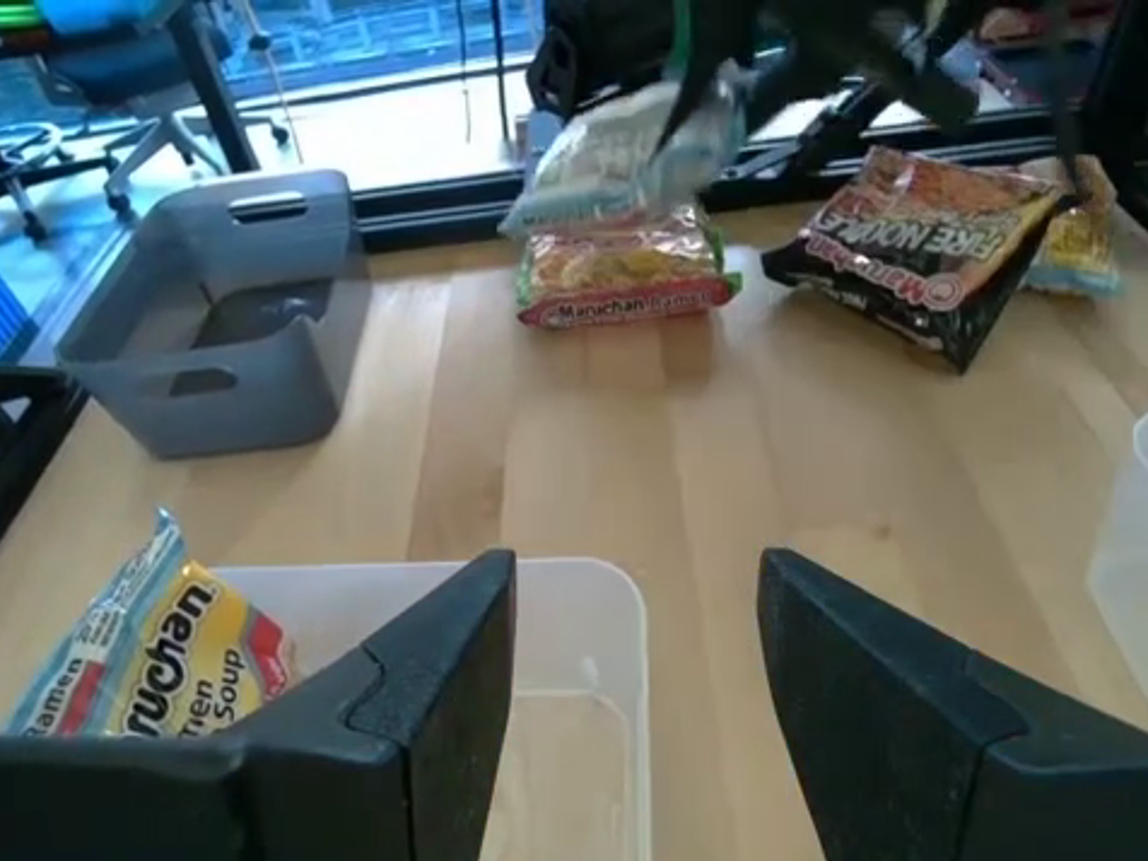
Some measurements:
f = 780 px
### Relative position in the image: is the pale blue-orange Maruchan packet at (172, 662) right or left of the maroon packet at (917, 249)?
left

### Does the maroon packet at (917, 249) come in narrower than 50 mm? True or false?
false

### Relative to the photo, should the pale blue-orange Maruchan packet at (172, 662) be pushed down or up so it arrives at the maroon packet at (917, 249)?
up

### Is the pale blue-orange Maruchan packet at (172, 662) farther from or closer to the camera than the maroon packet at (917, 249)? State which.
closer

